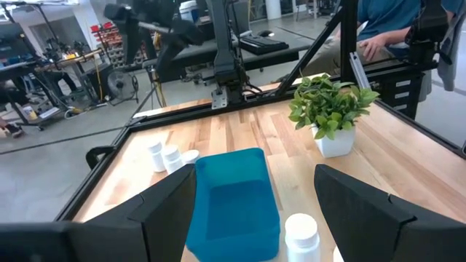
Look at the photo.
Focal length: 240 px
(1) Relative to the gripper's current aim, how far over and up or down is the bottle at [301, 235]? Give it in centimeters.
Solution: right: 6.1 and down: 13.4
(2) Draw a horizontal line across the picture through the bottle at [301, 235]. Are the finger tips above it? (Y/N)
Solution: Y.
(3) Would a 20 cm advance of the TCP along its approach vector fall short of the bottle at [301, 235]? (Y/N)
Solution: N.
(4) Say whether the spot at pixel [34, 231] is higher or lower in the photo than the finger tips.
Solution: Lower.
